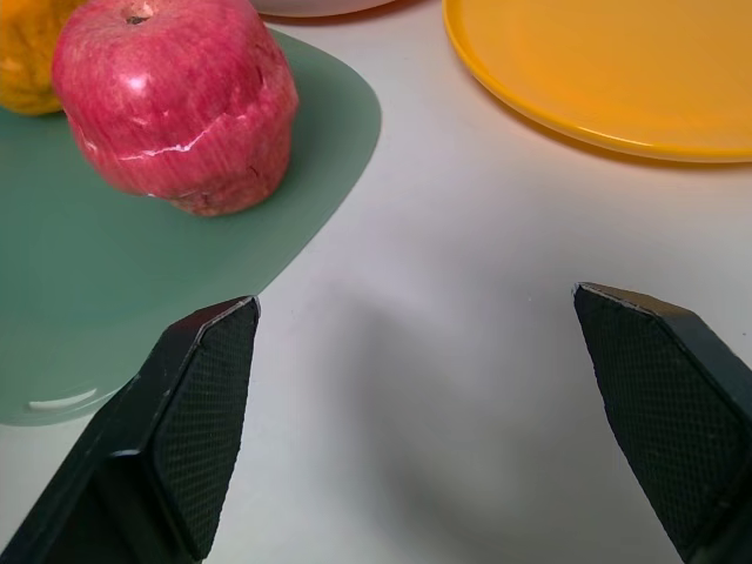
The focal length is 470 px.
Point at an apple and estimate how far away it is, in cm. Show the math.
Pixel: (178, 105)
Edges: (64, 108), (296, 108)
Apparent size = 296 - 64 = 232 px
True size ≈ 6.9 cm
Distance from the camera = focal length * true size / apparent size = 470 * 6.9 / 232 = 14.0 cm
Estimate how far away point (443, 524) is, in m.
0.12
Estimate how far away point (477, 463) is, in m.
0.13
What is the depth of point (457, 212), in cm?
17.3
